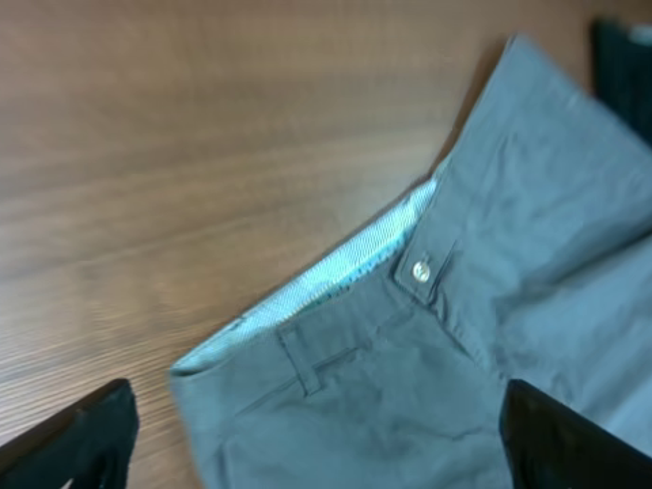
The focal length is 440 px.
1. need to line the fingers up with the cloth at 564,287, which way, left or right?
Right
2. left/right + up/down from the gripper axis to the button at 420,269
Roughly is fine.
Right: 0.08 m, down: 0.10 m
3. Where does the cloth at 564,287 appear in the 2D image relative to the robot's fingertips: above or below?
Above
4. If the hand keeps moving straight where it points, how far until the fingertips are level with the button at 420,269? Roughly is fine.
0.23 m
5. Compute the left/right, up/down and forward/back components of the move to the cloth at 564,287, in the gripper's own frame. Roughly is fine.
Right: 0.21 m, down: 0.13 m, forward: 0.26 m
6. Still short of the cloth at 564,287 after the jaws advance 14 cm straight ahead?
Yes
